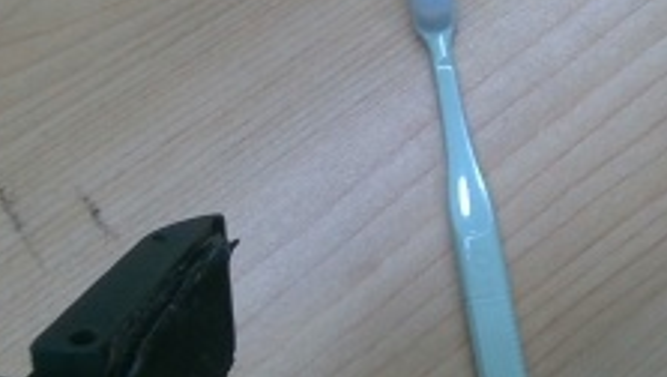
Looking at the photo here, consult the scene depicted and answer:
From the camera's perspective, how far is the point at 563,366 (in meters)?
0.166

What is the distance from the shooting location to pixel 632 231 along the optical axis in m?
0.169

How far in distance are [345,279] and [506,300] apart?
44mm

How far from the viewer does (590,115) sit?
17.5cm

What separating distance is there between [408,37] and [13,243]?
12.8 centimetres

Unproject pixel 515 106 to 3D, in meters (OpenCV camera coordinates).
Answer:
(0.051, -0.023, 0.179)

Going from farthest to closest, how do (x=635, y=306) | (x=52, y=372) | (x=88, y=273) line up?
(x=88, y=273) > (x=635, y=306) > (x=52, y=372)

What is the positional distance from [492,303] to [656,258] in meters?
0.047

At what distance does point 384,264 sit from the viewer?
6.99 inches

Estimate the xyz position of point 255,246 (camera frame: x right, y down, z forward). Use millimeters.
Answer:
(-21, 17, 184)

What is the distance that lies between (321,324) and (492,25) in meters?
0.097

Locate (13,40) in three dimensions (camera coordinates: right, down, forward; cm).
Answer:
(-9.4, -4.4, 20.3)

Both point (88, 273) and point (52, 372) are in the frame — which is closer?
point (52, 372)

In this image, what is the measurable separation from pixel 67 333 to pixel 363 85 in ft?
0.429

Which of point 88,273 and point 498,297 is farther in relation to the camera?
point 88,273

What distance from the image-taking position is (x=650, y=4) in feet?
0.581

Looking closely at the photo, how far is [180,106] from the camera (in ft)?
0.633

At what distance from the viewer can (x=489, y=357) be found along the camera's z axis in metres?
0.167

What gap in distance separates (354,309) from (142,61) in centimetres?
9.5

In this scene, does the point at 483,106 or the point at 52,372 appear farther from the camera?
the point at 483,106

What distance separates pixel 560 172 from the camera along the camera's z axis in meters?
0.174

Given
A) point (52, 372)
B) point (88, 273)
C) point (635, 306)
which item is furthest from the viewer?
point (88, 273)

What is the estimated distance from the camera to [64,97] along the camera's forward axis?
19.8cm
